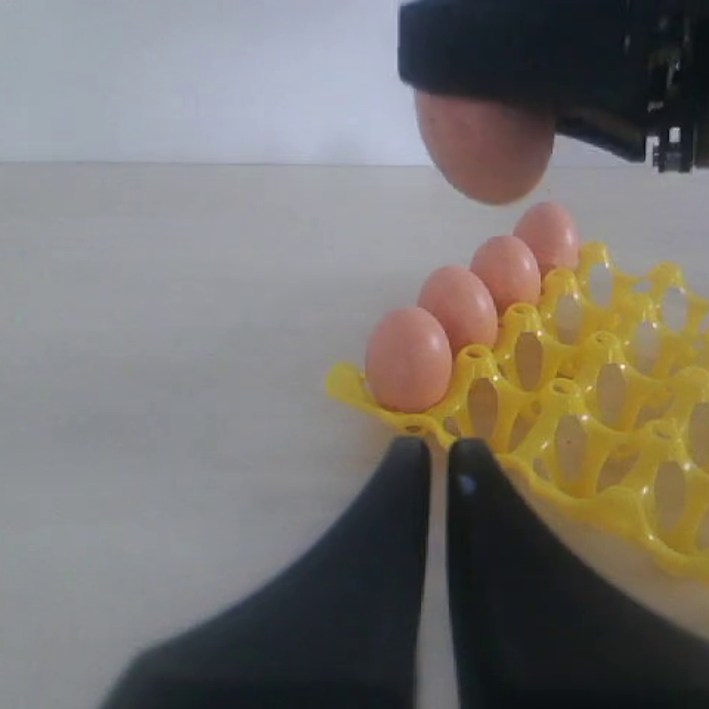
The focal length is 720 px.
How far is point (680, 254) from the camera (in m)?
0.479
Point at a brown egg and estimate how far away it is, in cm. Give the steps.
Pixel: (504, 265)
Edge pixels: (489, 241), (528, 302)
Apparent size = sqrt((528 - 489)^2 + (302 - 241)^2) = 72 px
True size ≈ 3.3 cm
Distance = focal length * true size / apparent size = 720 * 3.3 / 72 = 33.0 cm
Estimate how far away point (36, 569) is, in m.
0.255
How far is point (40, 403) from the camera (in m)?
0.325
